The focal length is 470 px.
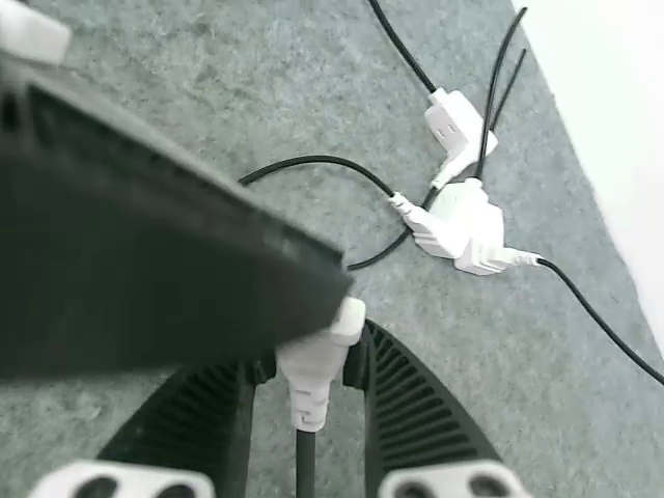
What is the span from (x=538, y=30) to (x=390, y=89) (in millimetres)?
200

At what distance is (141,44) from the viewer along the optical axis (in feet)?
0.820

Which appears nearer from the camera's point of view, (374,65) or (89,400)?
(89,400)

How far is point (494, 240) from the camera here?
31.8cm

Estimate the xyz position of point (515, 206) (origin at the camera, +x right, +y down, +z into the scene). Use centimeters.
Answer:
(14.8, -3.1, 37.6)

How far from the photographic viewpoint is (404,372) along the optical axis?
0.343ft

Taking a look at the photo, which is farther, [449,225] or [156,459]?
[449,225]

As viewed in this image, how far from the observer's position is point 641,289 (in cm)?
45.0

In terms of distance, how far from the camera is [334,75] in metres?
0.310

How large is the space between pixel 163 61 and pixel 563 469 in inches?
15.39

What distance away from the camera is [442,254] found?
31.6 cm

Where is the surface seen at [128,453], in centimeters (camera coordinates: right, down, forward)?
(-3.3, 3.4, 7.7)

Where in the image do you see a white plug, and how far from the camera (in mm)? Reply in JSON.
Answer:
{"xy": [310, 374], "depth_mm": 123}

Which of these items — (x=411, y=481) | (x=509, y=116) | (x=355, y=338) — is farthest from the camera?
(x=509, y=116)

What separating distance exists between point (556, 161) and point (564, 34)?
4.68 inches

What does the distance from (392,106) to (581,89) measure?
0.722 feet

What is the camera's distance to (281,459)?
0.817ft

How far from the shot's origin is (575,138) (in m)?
0.435
